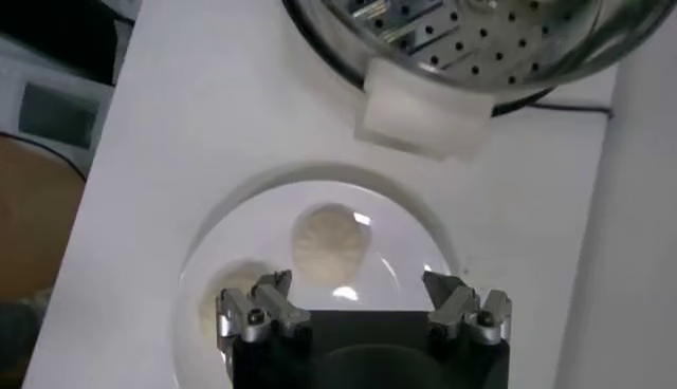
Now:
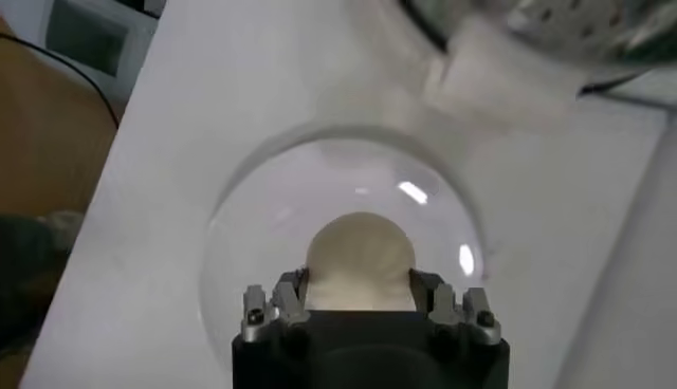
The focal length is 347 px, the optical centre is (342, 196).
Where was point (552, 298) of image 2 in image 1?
[531, 307]
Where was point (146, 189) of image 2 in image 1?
[112, 255]
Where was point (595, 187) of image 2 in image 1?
[550, 192]
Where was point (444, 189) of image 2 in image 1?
[403, 214]
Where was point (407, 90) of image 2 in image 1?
[355, 126]
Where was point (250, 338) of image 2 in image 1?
on the gripper
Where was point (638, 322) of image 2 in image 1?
[614, 319]
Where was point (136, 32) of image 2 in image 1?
[106, 104]
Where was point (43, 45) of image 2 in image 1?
[17, 130]
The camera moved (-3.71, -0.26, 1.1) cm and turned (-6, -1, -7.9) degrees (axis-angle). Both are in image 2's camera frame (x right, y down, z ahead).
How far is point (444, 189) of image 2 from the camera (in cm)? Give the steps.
In image 1: (403, 214)
Lens distortion: small
Without the rotation = (403, 214) rotated by (6, 1, 7.9) degrees = (409, 186)
Disparity in x = 409 - 444 = -35 px
Pixels from centre = 409 - 342 = 67 px
Depth = (focal length × move right - pixels from centre × move ahead) / disparity = (347 × (-3.71) - 67 × 1.1) / (-35) = (-1287.37 - 73.7) / (-35) = -1361.07 / (-35) = 38.9 cm
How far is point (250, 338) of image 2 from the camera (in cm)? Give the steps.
In image 1: it moves with the camera, so can't triangulate
Depth by eye ≈ 14.2 cm
